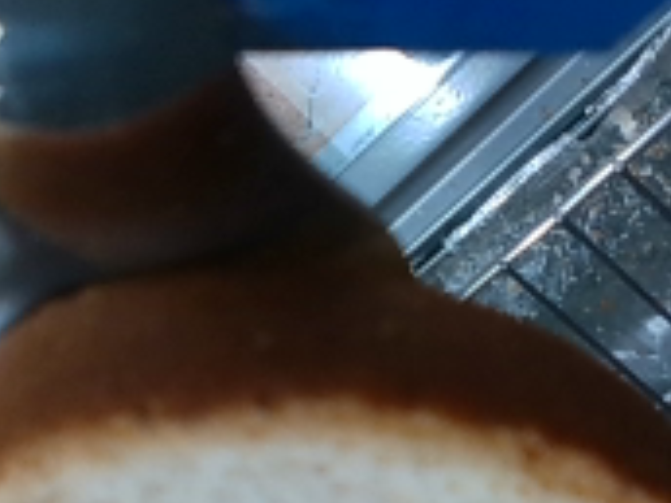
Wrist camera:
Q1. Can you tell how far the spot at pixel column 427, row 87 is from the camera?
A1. Estimated at 33.2 centimetres.

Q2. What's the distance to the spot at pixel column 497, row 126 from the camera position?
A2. Approximately 32.5 centimetres.

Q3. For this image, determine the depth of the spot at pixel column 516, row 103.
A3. Somewhere near 32.1 centimetres.

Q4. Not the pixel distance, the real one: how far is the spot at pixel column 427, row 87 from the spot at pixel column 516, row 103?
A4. Somewhere around 2.6 centimetres.

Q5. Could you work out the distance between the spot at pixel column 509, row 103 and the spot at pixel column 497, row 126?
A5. Close to 0.7 centimetres.

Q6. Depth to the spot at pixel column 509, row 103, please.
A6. About 32.2 centimetres from the camera.

